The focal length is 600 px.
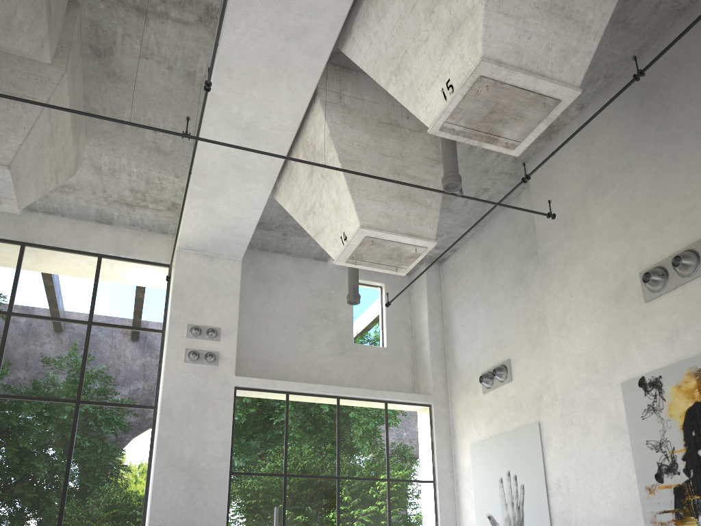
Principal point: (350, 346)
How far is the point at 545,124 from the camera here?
21.5 ft

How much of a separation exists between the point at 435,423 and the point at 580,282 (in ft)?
17.2

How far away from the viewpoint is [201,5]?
26.7 feet

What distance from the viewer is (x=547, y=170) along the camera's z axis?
35.4 ft

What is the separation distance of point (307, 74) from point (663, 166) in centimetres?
509

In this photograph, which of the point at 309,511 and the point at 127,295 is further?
the point at 127,295

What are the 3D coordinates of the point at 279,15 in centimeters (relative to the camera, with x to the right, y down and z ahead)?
(-87, -409, 742)

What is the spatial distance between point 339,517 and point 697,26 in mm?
10096

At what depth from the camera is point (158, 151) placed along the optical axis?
10986mm

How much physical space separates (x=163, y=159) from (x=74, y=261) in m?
17.3

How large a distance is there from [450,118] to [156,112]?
581cm

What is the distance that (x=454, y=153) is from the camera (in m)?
7.15

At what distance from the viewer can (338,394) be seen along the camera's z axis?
13.1 metres

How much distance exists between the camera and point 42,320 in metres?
29.2

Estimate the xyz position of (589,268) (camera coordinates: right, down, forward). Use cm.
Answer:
(376, -124, 948)

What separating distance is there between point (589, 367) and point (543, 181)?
12.1ft

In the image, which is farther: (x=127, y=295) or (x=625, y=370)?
(x=127, y=295)

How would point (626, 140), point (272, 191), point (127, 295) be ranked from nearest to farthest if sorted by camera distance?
point (626, 140) < point (272, 191) < point (127, 295)

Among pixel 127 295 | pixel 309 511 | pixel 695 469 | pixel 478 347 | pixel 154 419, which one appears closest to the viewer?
pixel 695 469

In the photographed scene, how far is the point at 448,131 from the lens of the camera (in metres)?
6.62

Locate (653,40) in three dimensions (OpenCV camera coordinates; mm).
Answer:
(4399, -4450, 8731)

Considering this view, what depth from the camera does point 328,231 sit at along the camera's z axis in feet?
30.4

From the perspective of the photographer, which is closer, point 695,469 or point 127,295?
point 695,469
